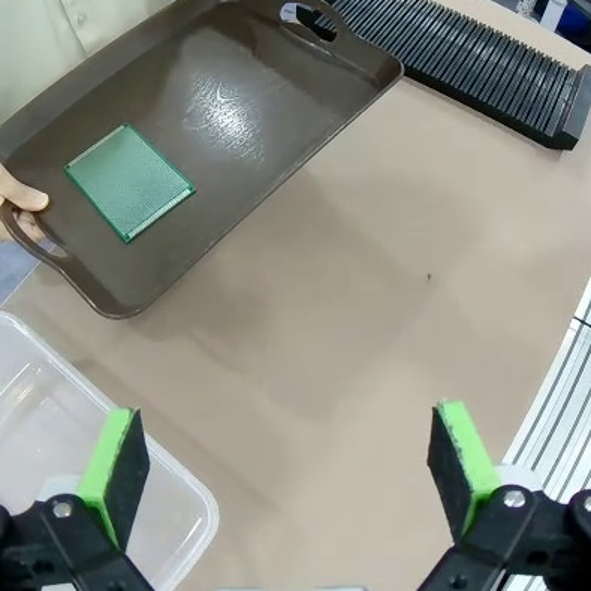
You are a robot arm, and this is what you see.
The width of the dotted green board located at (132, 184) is 8 centimetres.
